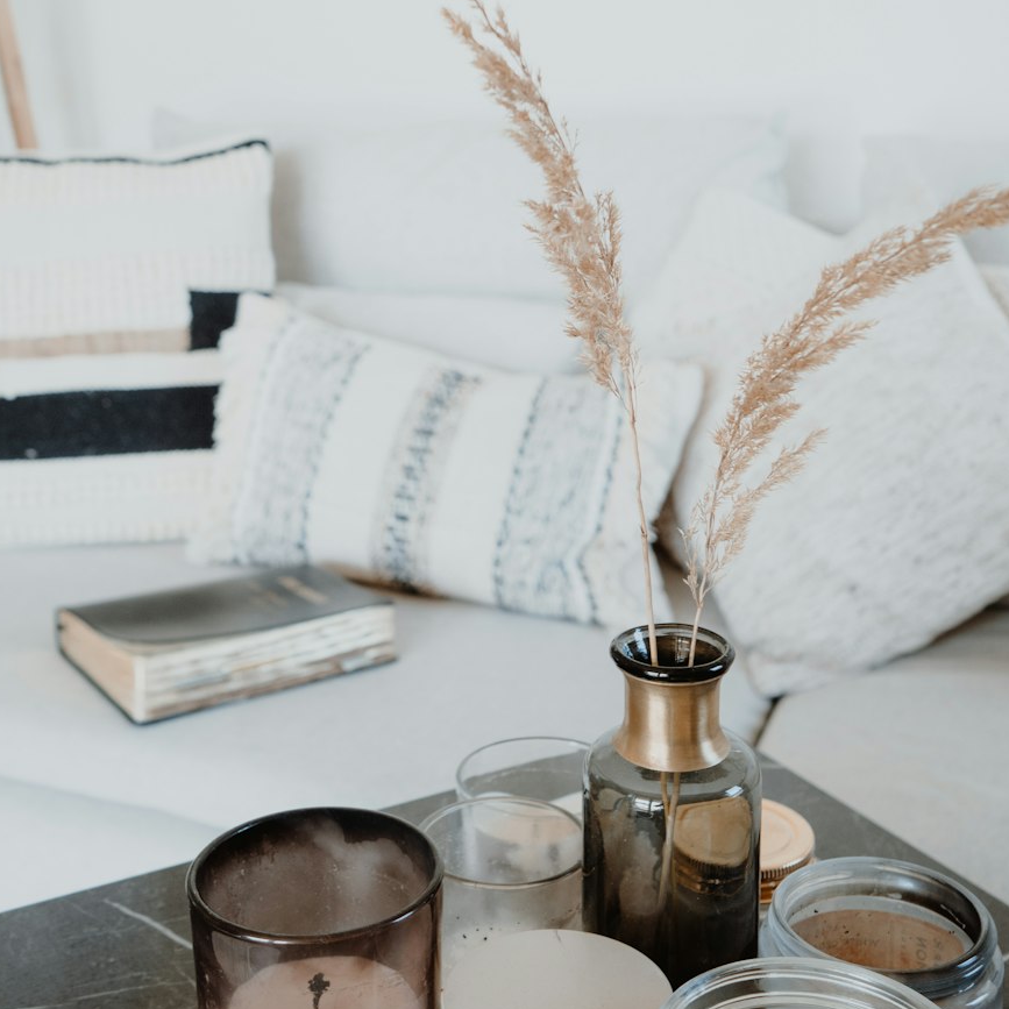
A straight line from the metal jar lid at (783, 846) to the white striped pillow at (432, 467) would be 2.2 feet long.
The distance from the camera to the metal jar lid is 3.8 feet.
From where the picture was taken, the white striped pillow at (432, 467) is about 5.8 feet away.
